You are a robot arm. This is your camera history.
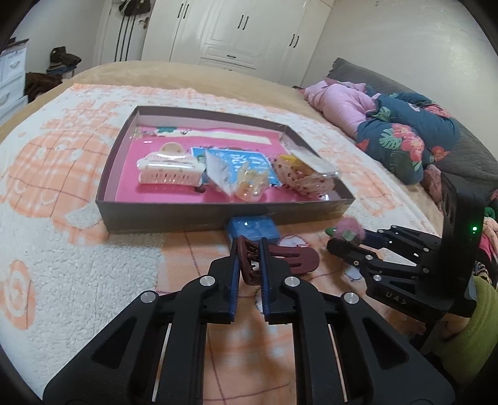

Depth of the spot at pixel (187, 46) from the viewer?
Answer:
175.9 centimetres
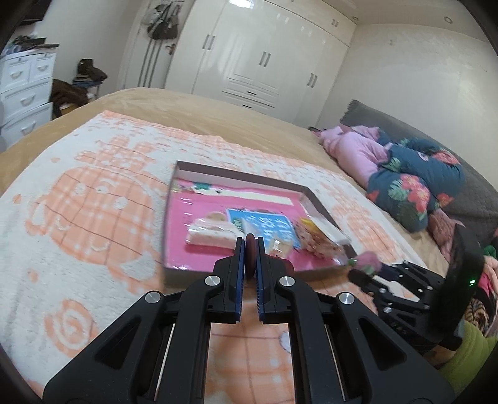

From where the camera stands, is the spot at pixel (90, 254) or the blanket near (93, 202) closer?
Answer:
the spot at pixel (90, 254)
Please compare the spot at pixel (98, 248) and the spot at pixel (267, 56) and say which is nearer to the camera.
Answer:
the spot at pixel (98, 248)
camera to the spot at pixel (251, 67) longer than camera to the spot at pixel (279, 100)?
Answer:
nope
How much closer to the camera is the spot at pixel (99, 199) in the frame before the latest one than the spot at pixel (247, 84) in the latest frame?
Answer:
217.1 centimetres
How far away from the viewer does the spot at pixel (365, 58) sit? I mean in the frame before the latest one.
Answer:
143.9 centimetres
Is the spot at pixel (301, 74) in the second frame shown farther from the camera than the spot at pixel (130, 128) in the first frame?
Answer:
yep
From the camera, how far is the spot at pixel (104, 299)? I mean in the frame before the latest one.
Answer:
9.1 centimetres
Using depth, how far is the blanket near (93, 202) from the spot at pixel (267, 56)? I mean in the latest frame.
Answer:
271.6 centimetres
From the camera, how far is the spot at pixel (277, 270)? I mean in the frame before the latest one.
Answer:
9.0 centimetres
